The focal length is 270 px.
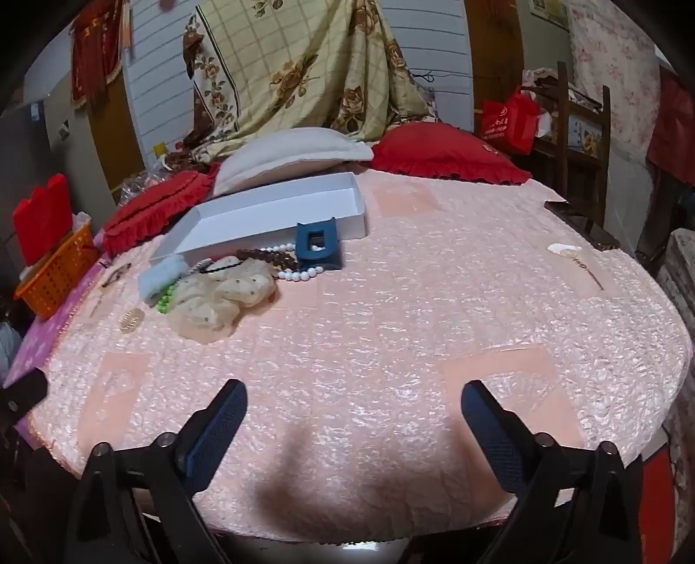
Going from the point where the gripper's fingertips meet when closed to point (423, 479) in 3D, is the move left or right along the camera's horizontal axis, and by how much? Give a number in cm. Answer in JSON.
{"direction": "right", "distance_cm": 4.3}

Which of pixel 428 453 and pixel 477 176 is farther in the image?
pixel 477 176

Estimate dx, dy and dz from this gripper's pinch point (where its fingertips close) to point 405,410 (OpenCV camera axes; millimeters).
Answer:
(36, 33, 41)

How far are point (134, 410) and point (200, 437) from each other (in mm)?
203

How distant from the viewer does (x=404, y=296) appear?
25.1cm

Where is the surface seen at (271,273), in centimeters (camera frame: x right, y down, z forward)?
(-8.4, -3.8, 27.6)

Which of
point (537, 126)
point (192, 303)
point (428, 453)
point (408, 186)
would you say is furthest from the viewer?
point (537, 126)

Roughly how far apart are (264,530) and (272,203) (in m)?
0.501

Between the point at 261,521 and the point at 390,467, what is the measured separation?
0.090 metres

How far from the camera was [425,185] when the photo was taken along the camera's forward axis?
1.515ft

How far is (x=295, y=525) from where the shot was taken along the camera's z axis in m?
0.119

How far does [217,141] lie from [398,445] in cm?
121.5

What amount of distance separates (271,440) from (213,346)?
11.5cm

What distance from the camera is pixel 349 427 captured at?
6.53 inches

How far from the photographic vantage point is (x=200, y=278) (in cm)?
25.6

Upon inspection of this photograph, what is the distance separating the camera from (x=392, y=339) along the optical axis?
0.708 ft

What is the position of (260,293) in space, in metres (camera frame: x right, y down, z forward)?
(-0.086, -0.014, 0.249)

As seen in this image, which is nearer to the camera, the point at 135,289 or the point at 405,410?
the point at 405,410

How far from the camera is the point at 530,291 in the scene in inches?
9.19

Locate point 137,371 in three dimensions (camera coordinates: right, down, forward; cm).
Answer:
(-22.6, 6.7, 21.4)

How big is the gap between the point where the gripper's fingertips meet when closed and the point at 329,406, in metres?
0.061

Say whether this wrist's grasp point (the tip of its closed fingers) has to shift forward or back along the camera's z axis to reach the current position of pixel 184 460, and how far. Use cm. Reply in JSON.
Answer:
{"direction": "back", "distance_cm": 7.3}

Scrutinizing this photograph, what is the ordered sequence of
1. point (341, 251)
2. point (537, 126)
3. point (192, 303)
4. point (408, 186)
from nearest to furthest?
point (192, 303) → point (341, 251) → point (408, 186) → point (537, 126)

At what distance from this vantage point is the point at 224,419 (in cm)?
8.4

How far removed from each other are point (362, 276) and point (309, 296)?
0.195ft

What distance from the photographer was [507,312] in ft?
0.717
